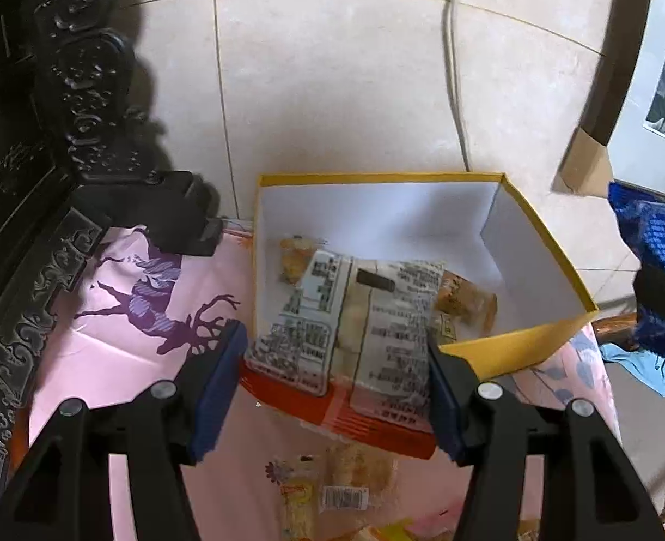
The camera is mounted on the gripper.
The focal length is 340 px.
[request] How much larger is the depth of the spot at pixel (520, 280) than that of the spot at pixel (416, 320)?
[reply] 28.2 cm.
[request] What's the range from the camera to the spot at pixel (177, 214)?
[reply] 37.5 cm.
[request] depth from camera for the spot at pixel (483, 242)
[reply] 47.0 cm.
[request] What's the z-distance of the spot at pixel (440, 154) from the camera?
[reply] 39.4 cm.
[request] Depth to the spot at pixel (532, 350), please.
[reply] 28.7 cm.
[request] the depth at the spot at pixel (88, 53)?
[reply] 21.5 cm.
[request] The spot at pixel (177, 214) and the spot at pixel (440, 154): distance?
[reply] 34.0 cm.
